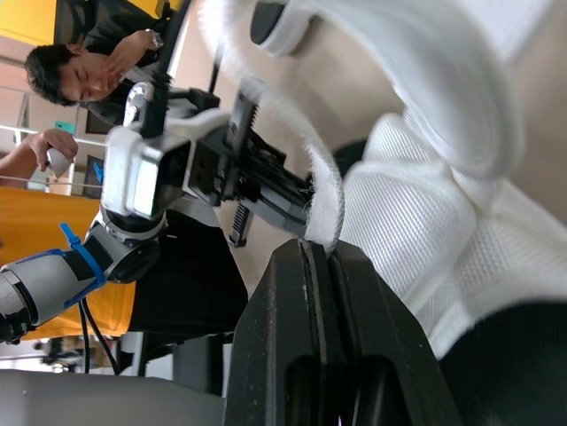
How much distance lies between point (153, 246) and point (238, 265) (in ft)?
0.327

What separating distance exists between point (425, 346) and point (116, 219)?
321 mm

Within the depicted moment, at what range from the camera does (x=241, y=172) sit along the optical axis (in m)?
0.223

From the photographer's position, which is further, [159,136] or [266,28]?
[266,28]

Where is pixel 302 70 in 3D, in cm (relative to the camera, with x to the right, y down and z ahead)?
(1.5, -13.0, 30.9)

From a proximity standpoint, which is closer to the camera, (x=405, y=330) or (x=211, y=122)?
(x=405, y=330)

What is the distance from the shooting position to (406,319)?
6.4cm

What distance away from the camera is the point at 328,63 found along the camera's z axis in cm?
28.0

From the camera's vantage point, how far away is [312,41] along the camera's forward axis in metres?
0.302

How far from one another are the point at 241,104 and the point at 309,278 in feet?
0.554

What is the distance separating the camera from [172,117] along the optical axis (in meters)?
0.222

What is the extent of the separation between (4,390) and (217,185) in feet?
0.759

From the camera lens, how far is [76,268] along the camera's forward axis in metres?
0.335

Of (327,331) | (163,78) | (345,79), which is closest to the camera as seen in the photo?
(327,331)

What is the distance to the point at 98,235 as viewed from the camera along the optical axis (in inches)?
13.71

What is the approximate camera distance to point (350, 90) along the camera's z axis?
0.255 m

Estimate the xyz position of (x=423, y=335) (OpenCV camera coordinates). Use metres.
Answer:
(0.026, 0.022, 0.063)
